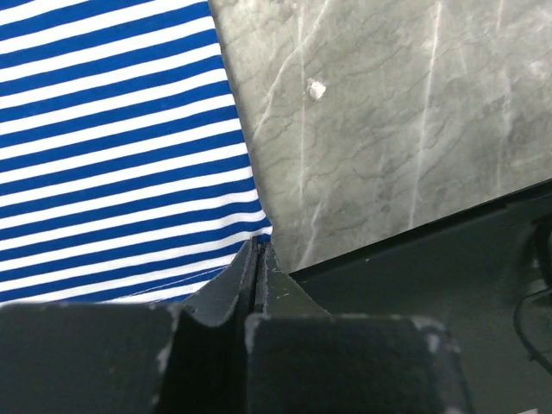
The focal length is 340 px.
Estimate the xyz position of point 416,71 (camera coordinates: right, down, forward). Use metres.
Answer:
(0.057, -0.056, 0.136)

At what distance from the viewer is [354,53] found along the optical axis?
5.27 inches

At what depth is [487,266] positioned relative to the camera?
0.158 metres

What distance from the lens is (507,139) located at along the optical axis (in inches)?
5.65

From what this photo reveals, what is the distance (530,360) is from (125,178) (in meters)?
0.216

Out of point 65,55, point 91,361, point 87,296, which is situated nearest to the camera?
point 91,361

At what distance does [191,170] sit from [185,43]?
0.050 meters

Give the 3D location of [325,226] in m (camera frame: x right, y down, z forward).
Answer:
(0.023, 0.008, 0.153)

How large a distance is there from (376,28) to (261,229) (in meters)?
0.094

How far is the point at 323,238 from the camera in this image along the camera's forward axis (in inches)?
6.09

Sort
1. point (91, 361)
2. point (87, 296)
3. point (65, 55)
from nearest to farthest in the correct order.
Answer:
point (91, 361) → point (65, 55) → point (87, 296)

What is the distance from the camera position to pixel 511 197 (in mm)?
151

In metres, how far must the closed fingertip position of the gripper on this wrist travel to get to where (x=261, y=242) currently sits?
0.006

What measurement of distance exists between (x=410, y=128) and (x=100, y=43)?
0.130 meters

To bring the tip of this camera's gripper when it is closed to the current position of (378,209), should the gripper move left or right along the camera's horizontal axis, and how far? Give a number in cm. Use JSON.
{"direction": "right", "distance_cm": 5.2}

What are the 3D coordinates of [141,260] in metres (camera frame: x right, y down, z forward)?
(-0.061, 0.023, 0.153)

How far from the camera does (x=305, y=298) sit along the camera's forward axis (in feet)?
0.282

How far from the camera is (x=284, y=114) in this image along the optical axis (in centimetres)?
14.0

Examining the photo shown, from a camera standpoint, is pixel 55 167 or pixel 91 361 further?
pixel 55 167

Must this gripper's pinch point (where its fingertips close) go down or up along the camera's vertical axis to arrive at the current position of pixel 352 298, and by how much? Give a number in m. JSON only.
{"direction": "down", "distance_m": 0.025}

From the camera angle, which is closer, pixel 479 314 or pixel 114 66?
pixel 114 66

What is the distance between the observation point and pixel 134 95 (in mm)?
135

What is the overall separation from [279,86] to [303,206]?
0.052 meters

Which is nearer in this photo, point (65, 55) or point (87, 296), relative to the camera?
point (65, 55)

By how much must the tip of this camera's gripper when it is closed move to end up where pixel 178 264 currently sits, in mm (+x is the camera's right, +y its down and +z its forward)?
(-38, 7, 4)

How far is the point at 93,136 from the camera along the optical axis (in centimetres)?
13.9

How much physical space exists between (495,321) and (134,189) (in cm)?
18.2
